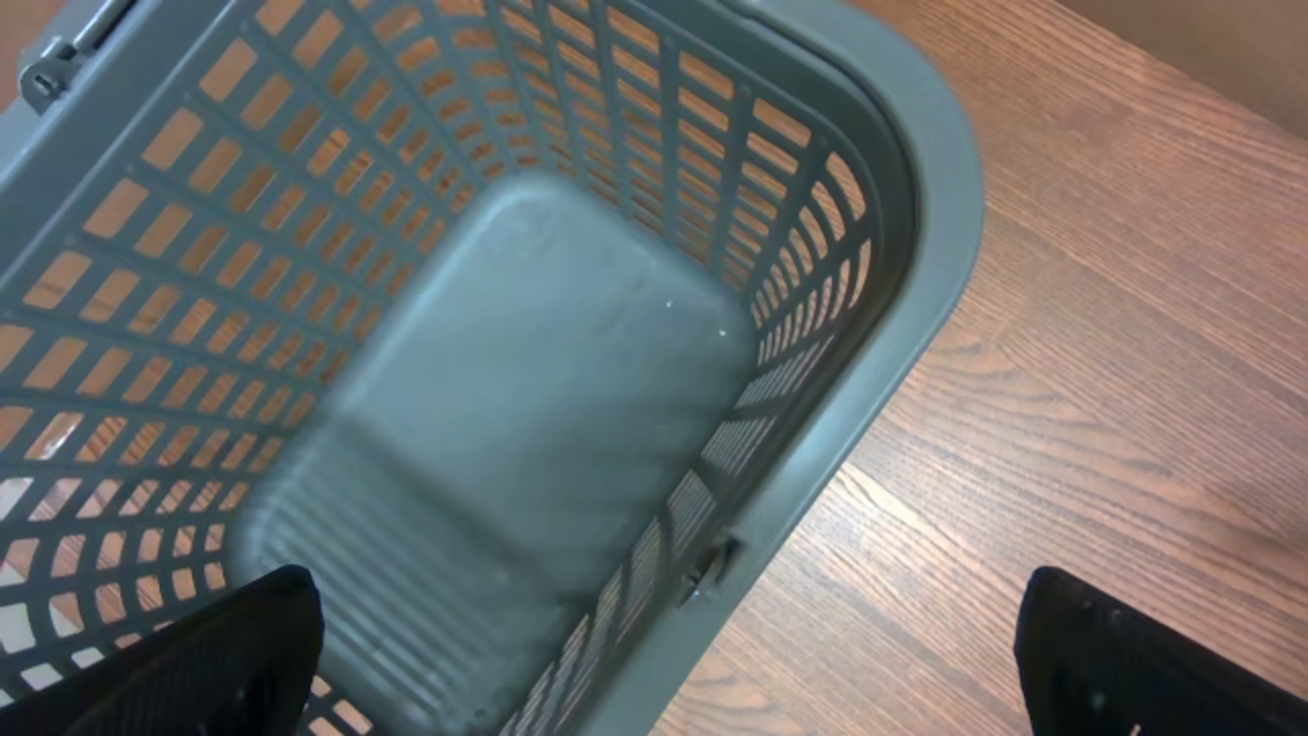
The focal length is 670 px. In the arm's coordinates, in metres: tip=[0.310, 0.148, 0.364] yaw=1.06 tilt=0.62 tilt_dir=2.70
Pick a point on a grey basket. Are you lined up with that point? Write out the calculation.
Grey basket: pixel (593, 217)
Spot straight below the gripper: (679, 504)
Gap right in the image ≈ -0.063 m
Gap up in the image ≈ 0.200 m
Image right, in the arm's axes = (cos(yaw), sin(yaw)) = (cos(1.06), sin(1.06)) = (0.489, 0.872)
Image up, in the arm's axes = (-sin(yaw), cos(yaw)) = (-0.872, 0.489)
Move = gap right · image right + gap up · image up = -0.063 · (0.489, 0.872) + 0.200 · (-0.872, 0.489) = (-0.205, 0.043) m
Target = tip + move = (0.310, 0.148) + (-0.205, 0.043) = (0.105, 0.191) m
Distance to move = √((-0.205)² + 0.043²) = 0.209 m
Lined up (within 0.02 m)? 0.209 ≥ 0.02, so no
